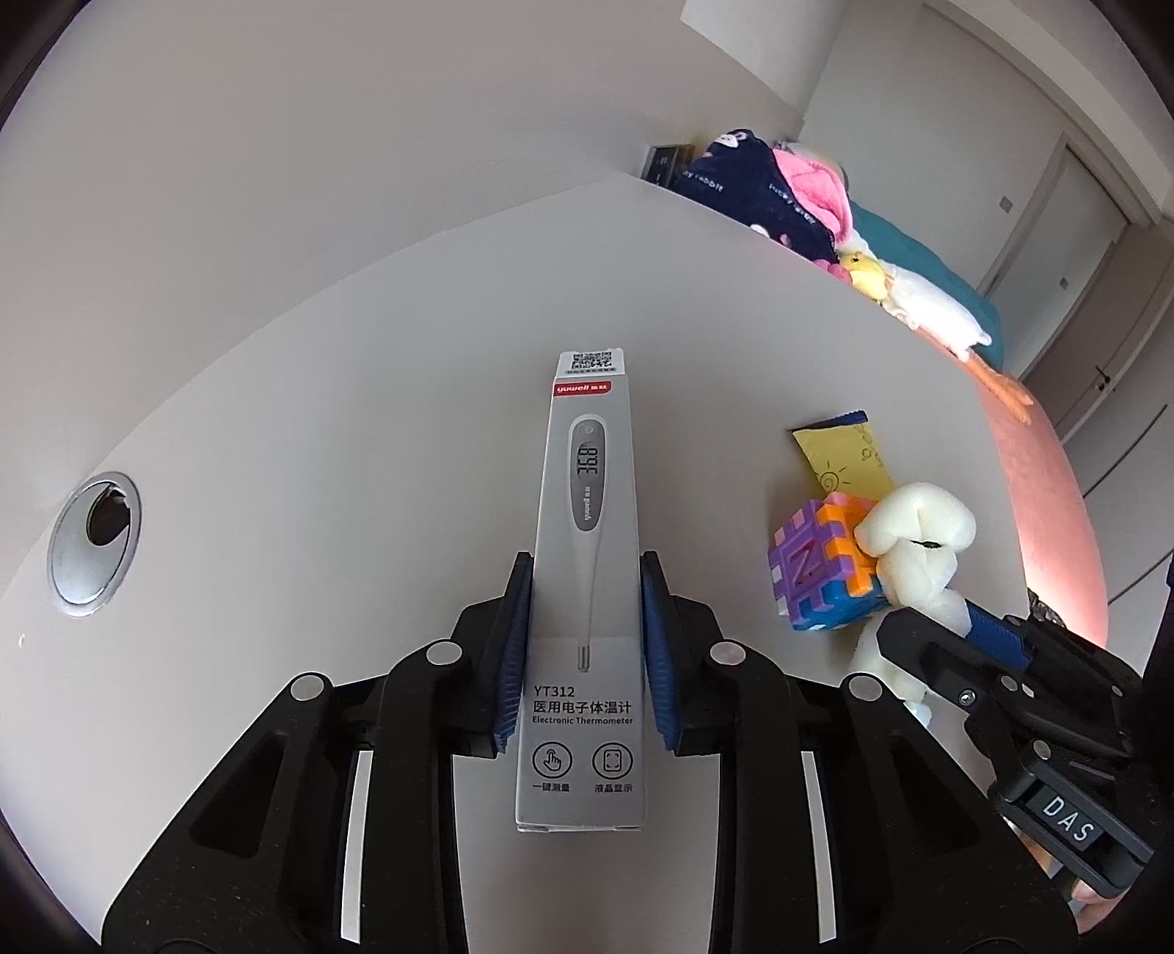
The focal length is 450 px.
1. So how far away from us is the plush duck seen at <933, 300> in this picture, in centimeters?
121.2 centimeters
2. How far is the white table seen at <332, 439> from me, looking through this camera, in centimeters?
15.4 centimeters
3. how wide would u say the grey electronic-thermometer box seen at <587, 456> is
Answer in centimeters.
2.5 centimeters
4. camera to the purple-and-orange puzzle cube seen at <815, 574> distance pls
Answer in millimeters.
139 millimeters
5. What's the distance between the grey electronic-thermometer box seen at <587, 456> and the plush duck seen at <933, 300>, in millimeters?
1763 millimeters
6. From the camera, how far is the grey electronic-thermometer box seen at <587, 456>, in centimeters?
13.4 centimeters
